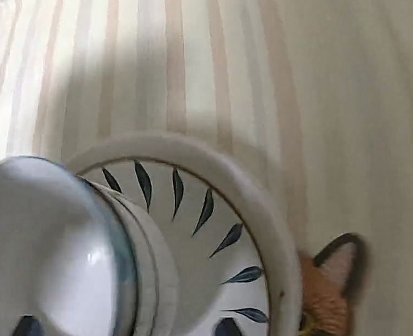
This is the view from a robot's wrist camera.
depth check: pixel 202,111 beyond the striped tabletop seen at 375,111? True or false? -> True
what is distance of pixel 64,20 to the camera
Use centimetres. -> The camera is 31.9 cm from pixel 64,20.
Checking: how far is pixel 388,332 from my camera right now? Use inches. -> Estimated at 6.4 in.
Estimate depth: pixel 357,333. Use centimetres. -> About 16.9 cm.
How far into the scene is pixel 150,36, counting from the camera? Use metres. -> That's 0.272 m.
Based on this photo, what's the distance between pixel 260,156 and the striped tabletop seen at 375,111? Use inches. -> My estimate is 3.4 in.
